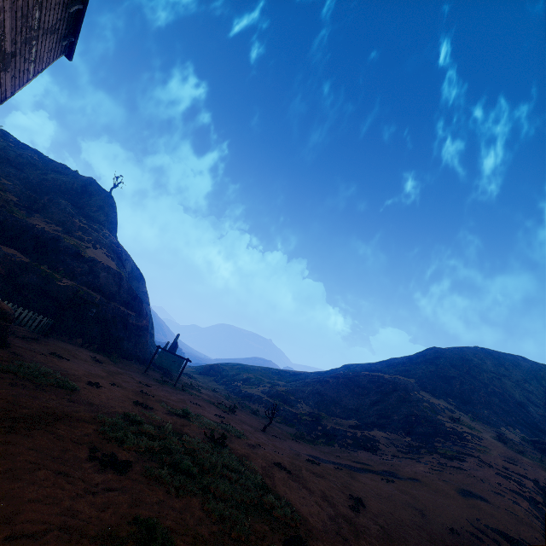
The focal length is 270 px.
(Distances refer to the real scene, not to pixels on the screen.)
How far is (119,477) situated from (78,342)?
654 inches

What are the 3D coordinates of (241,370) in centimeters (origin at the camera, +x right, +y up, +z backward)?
(-648, -2033, -5681)

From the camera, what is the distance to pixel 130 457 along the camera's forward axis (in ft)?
19.1

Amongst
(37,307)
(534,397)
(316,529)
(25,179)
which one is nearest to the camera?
(316,529)

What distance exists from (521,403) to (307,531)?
154 feet

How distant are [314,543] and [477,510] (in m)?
12.7

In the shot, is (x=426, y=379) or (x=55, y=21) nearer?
(x=55, y=21)

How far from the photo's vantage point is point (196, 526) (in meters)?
4.48

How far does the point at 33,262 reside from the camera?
20922 mm

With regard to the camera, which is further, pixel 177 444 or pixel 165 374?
pixel 165 374

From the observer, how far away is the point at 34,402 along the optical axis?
6.38 metres

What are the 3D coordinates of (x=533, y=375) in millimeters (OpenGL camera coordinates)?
(45437, -17922, -47594)

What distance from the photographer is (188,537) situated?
4.10 metres

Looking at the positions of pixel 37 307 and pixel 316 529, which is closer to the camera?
pixel 316 529

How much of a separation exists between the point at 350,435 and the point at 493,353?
40095mm

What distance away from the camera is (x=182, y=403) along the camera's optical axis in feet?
49.1

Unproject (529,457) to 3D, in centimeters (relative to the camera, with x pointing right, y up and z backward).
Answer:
(2138, -1540, -2277)

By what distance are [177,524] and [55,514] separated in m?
1.81

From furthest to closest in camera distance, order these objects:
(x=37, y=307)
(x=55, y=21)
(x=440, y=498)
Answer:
1. (x=37, y=307)
2. (x=440, y=498)
3. (x=55, y=21)

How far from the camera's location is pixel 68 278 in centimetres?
2184

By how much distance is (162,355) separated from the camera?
2173 cm

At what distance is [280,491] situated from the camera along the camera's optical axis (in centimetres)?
799

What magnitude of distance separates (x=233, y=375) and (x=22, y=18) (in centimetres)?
4930
